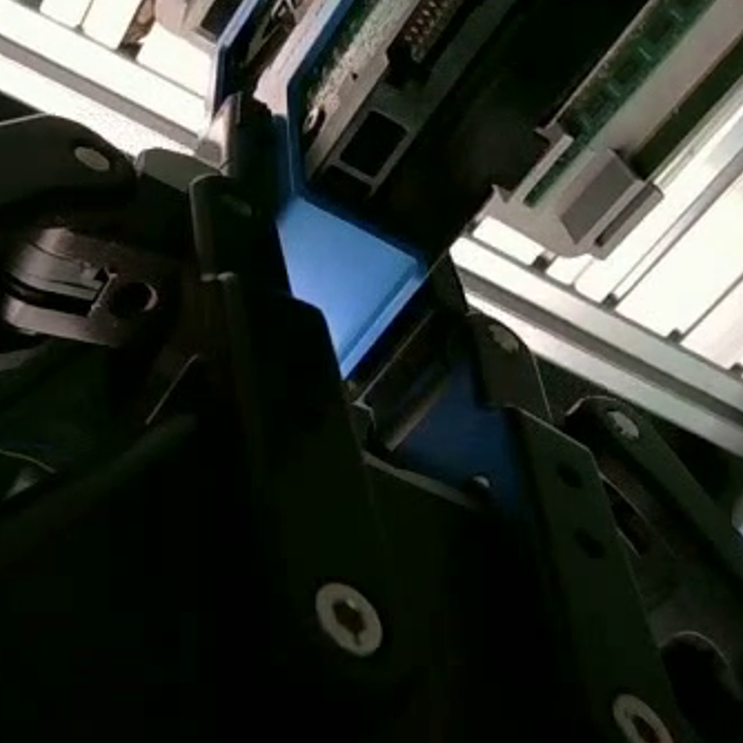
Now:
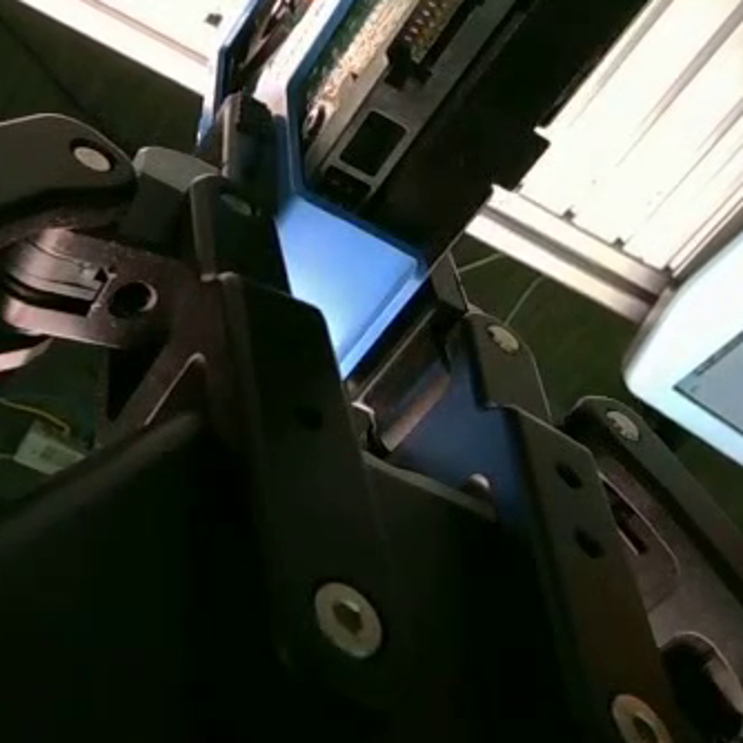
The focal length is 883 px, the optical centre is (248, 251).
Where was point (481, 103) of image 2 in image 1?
moved
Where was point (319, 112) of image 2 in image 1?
moved
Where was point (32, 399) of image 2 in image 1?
[20, 446]
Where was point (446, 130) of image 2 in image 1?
moved
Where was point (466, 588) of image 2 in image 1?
on the gripper
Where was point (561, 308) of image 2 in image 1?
hidden
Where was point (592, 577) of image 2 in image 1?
on the gripper
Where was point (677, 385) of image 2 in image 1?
out of view
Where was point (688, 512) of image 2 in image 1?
on the gripper
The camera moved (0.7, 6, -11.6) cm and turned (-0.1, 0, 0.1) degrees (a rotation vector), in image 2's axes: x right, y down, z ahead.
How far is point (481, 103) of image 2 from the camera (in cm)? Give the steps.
In image 1: it moved, so can't triangulate
Estimated depth ≈ 12.0 cm
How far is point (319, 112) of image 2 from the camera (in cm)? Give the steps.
In image 1: it moved, so can't triangulate
Estimated depth ≈ 14.1 cm
